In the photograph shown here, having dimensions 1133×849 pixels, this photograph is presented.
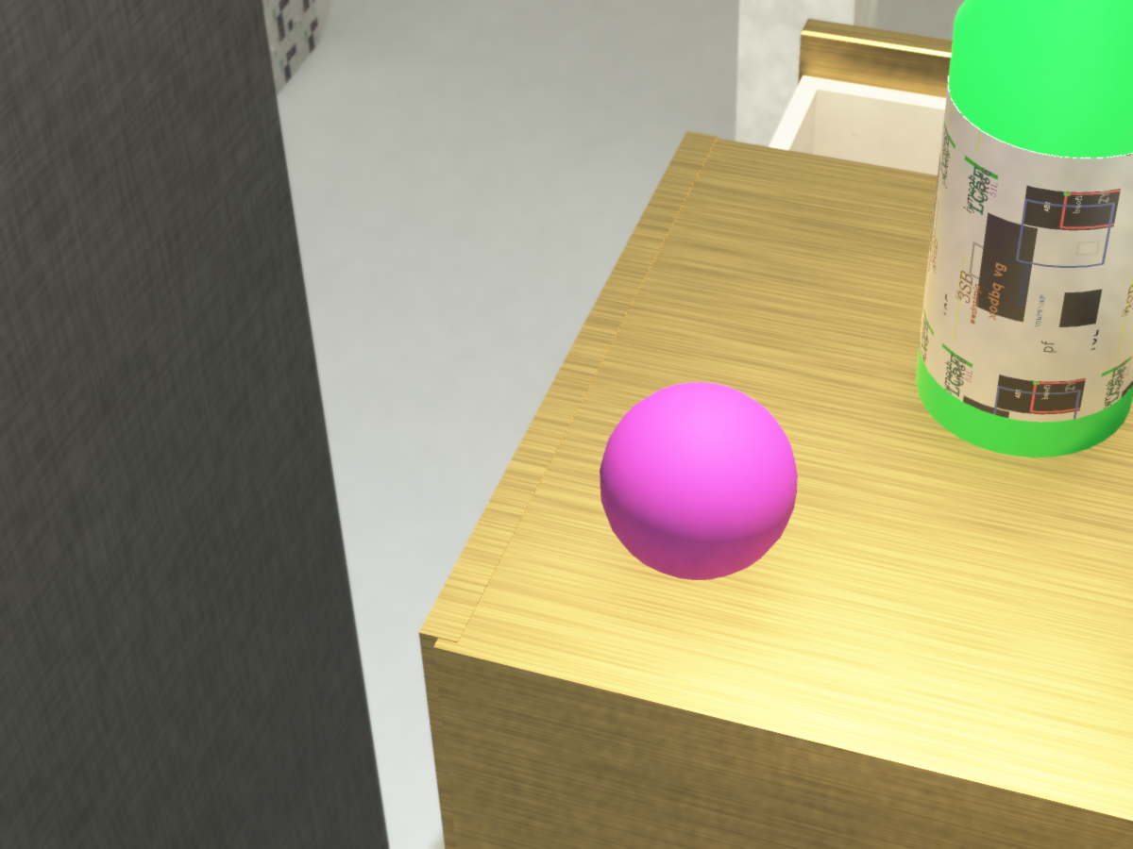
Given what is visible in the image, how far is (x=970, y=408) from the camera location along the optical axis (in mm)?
629

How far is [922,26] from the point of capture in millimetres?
3153

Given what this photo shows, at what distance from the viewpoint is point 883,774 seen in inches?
21.72

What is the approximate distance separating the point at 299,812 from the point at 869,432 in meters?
1.11

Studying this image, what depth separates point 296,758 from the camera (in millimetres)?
1628

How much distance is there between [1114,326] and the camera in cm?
60.1

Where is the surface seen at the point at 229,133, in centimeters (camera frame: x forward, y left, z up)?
(129.4, 21.3, 18.4)

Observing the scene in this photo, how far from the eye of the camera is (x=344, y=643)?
1678 millimetres

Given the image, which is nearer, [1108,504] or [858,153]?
[1108,504]

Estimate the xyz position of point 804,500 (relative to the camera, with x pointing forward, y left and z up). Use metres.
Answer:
(0.621, -0.072, -0.023)

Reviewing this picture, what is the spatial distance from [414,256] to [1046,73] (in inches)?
88.54

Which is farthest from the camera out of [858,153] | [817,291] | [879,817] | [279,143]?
[279,143]

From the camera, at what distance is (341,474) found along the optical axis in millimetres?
2452

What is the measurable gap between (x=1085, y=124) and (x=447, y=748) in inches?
10.13

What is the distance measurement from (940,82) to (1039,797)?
385 mm

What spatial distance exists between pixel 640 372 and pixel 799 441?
0.06 meters

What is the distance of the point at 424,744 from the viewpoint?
7.034ft

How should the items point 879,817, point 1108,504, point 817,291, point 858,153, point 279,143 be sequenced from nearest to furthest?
point 879,817
point 1108,504
point 817,291
point 858,153
point 279,143

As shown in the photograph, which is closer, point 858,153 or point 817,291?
point 817,291

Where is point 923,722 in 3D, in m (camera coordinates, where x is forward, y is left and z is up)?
(0.556, -0.097, -0.081)

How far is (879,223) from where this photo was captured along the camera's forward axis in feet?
2.37

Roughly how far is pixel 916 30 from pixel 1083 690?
270.0 centimetres
